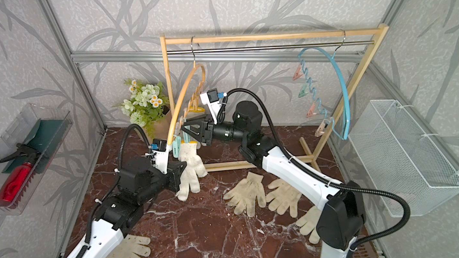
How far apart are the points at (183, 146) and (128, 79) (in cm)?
44.0
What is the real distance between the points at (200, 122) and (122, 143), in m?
0.222
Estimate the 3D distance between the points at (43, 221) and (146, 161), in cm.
55.8
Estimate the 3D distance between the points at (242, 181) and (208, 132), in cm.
44.6
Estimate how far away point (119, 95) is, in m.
1.124
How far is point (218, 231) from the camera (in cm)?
88.6
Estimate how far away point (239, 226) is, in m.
0.896
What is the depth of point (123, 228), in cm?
50.8
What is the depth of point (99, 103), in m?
1.154
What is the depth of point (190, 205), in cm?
95.3
